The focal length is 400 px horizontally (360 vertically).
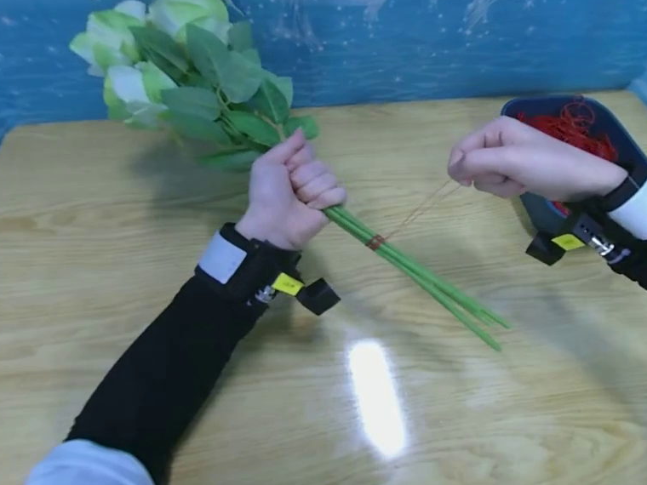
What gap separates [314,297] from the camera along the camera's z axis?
0.333m

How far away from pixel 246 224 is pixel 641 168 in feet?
0.950

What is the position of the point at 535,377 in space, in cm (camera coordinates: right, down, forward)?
(21.9, 15.4, 40.9)

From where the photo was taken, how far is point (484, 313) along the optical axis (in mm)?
325

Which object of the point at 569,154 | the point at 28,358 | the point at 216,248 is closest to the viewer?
the point at 569,154

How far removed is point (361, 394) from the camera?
0.403 meters

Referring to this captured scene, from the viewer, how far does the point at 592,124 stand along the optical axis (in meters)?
0.550

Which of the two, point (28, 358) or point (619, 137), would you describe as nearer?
point (28, 358)

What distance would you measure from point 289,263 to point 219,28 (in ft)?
0.804

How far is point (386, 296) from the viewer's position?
0.456m

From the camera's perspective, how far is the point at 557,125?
21.37 inches

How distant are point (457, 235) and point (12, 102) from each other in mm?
623

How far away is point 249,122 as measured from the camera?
1.174 feet

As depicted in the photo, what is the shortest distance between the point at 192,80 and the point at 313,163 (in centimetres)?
14.4

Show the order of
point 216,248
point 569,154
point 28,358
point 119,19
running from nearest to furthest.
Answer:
point 569,154 → point 216,248 → point 119,19 → point 28,358

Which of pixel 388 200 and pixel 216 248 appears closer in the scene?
pixel 216 248

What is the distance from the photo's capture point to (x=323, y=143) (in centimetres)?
59.6

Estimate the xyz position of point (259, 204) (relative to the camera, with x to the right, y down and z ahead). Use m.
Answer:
(-0.051, -0.034, 0.328)

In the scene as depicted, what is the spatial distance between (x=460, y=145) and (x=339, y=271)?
0.220 meters

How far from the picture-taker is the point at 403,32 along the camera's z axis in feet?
1.615

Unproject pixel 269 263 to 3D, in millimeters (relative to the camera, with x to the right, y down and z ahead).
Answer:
(-43, 19, 332)

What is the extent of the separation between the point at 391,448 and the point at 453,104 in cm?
54.5
